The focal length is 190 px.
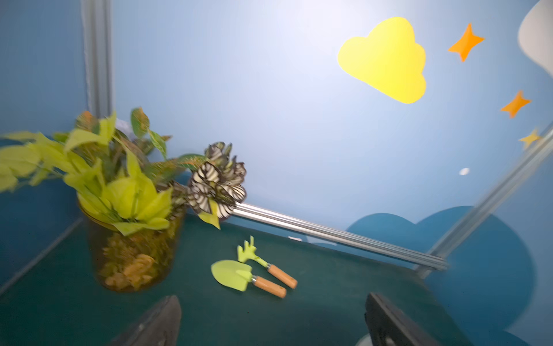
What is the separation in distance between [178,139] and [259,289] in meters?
0.398

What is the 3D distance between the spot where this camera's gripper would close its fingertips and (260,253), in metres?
0.447

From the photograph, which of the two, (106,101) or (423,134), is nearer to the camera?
(106,101)

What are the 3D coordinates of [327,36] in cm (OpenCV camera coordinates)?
(11.6, -28.7, 41.3)

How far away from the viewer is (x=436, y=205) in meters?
0.669

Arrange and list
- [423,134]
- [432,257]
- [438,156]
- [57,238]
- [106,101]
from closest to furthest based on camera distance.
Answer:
[57,238]
[106,101]
[423,134]
[438,156]
[432,257]

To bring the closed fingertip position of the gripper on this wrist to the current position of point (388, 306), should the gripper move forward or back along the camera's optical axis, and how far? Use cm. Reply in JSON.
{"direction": "back", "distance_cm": 2.0}

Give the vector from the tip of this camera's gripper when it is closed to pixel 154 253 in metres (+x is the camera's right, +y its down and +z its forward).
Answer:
(-0.208, 0.069, 0.243)

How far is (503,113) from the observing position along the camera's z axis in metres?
0.519

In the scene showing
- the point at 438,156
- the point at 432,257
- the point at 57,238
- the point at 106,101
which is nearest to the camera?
the point at 57,238

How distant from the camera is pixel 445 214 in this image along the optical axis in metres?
0.688

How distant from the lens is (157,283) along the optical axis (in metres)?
0.376

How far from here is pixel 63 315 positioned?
0.967 feet

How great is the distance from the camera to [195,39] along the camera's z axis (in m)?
0.396

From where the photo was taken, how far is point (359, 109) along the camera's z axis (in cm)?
49.4

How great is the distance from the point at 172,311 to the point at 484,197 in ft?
3.120

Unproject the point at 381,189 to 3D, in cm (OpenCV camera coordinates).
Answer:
(34.5, 2.7, 61.9)

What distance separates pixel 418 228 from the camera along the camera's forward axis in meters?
0.713

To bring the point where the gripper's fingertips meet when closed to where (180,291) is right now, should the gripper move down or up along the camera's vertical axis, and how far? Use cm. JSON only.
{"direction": "down", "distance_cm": 15.4}

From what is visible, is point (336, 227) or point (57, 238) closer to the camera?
point (57, 238)

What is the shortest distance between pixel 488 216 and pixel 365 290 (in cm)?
50.0

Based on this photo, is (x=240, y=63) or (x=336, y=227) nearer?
(x=240, y=63)

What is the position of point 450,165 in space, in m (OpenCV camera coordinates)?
(0.541, -0.044, 0.590)

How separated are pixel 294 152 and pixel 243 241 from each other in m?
0.269

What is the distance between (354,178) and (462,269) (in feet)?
1.631

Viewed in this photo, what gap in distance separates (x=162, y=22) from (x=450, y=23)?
0.599 meters

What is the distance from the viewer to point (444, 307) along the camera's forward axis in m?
0.652
